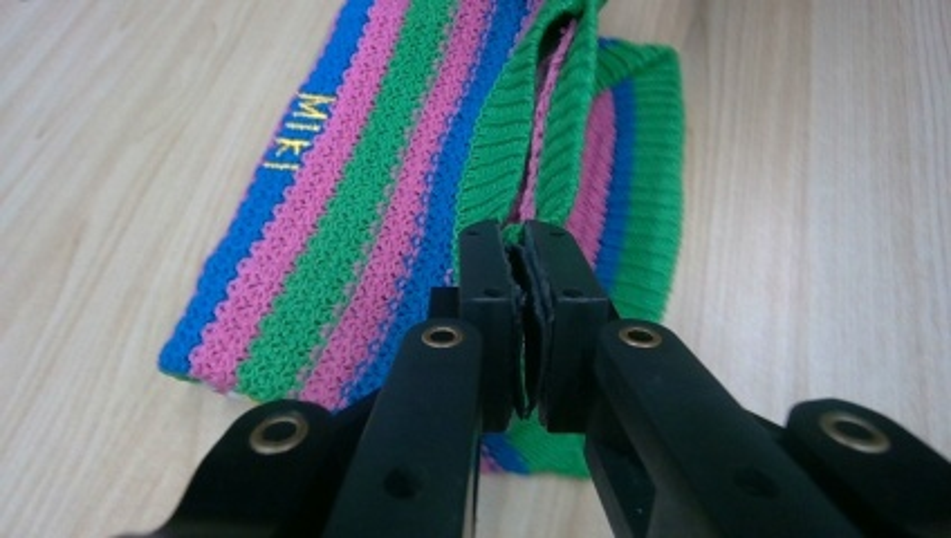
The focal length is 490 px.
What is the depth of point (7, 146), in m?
0.24
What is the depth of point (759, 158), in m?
0.16
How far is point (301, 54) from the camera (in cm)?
22.7
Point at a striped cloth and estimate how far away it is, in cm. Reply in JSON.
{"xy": [474, 115], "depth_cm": 16.5}
